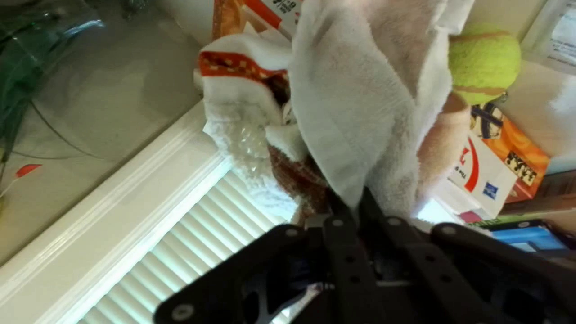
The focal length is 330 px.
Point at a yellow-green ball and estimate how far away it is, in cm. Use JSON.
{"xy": [484, 55], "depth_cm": 23.2}
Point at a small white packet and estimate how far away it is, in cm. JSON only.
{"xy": [549, 43], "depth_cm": 24.4}
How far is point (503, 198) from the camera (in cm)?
26.9
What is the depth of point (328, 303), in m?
0.088
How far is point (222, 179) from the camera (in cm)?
53.5
